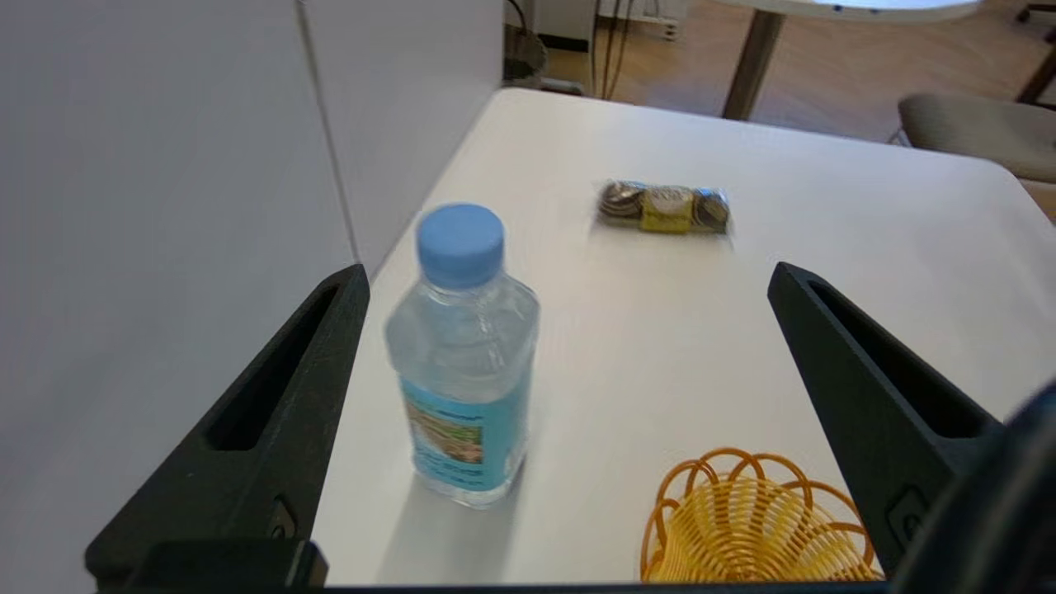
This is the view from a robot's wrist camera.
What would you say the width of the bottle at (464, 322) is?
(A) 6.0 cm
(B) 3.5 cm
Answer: (A) 6.0 cm
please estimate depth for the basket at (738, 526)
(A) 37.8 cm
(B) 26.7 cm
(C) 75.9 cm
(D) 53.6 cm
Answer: (B) 26.7 cm
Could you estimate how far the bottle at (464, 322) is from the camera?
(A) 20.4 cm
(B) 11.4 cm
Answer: (A) 20.4 cm
